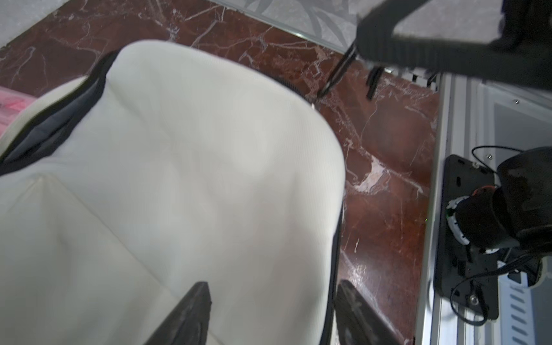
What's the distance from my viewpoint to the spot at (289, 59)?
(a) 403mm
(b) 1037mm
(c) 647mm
a

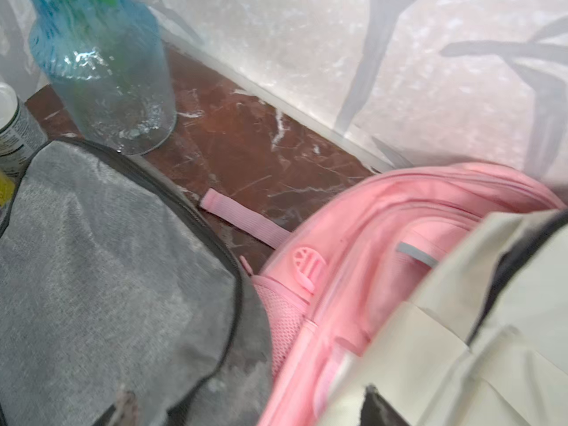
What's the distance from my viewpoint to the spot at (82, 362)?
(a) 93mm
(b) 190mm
b

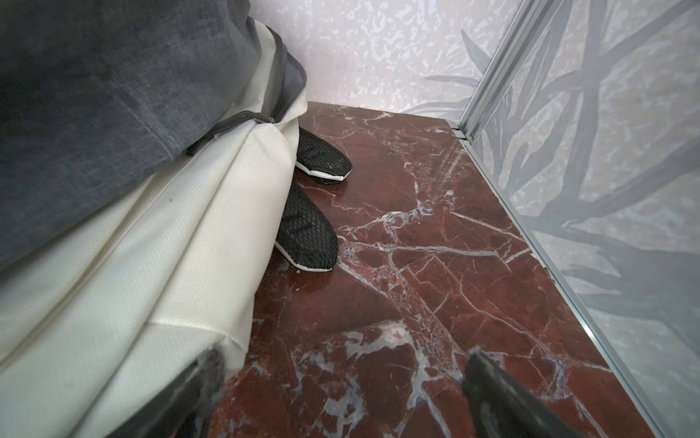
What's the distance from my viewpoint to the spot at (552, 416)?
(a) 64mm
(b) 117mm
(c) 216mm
a

